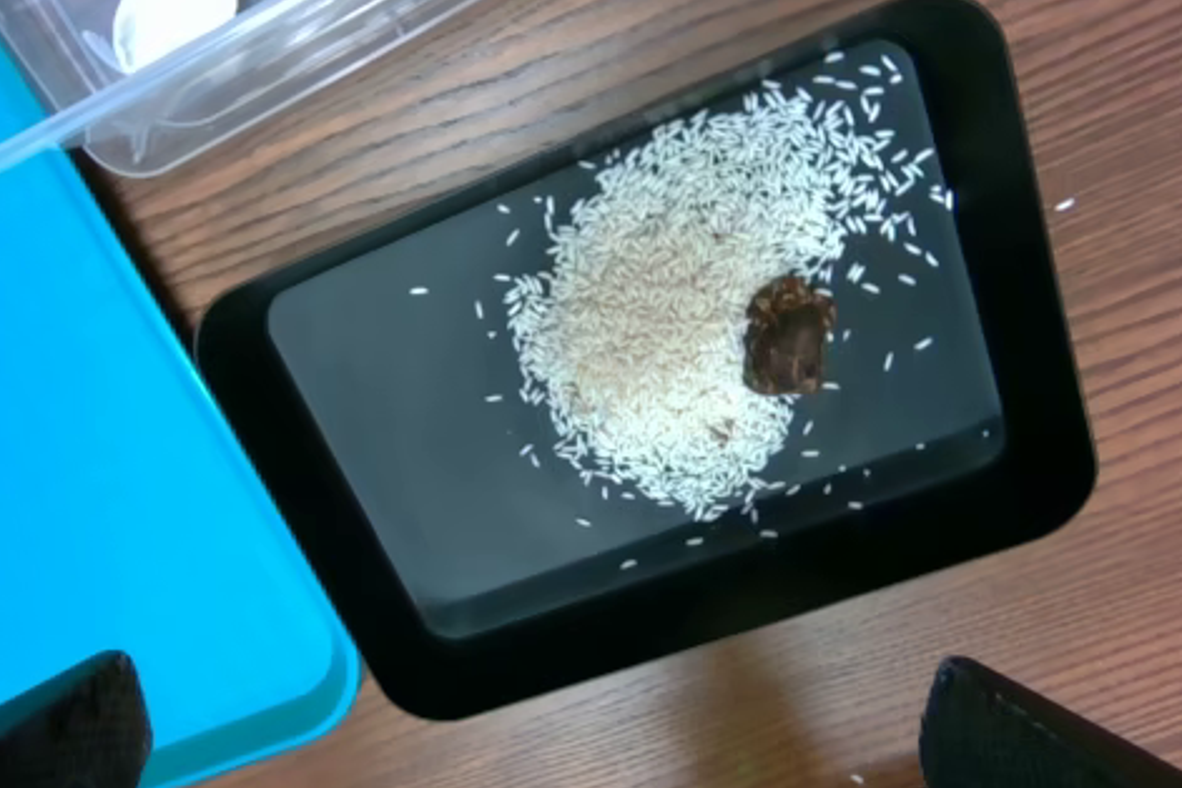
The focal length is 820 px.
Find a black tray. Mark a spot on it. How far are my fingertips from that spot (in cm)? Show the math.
Where the fingertips would meet: pixel (528, 700), depth ~ 9.5 cm
Black tray: pixel (505, 601), depth ~ 35.0 cm
Forward = object depth - fingertip depth = 35.0 - 9.5 = 25.5 cm
Right of the fingertips ~ -1.0 cm
Down from the fingertips ~ 5.1 cm
Straight-line distance = sqrt(forward**2 + right**2 + down**2) = sqrt(25.5**2 + (-1.0)**2 + 5.1**2) = 26.0 cm
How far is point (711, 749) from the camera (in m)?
0.371
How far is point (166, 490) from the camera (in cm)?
33.7
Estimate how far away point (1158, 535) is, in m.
0.325
